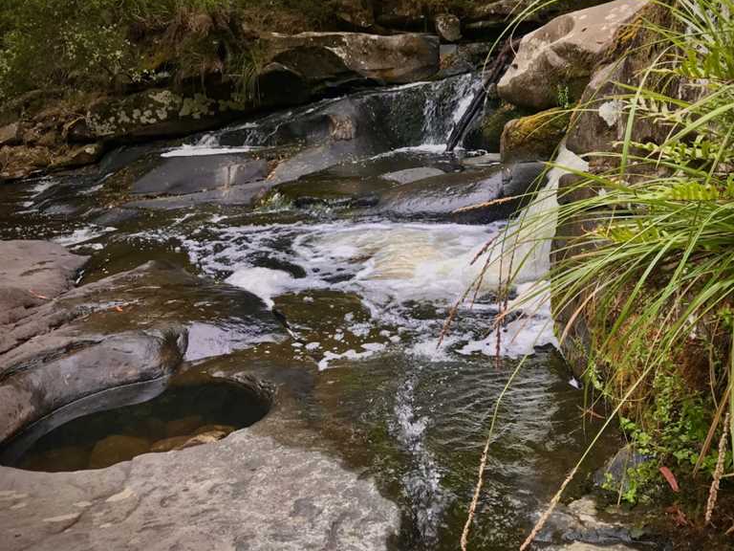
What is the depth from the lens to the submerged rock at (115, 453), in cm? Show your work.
Edges: (88, 460), (149, 441)
Physical span across the line of sight: about 30.6 cm
Span in pixels = sqrt((149 - 88)^2 + (460 - 441)^2) = 64 px
Focal length: about 640 px
Distance from the camera = focal length * physical span / span in pixels = 640 * 30.6 / 64 = 306.0 cm
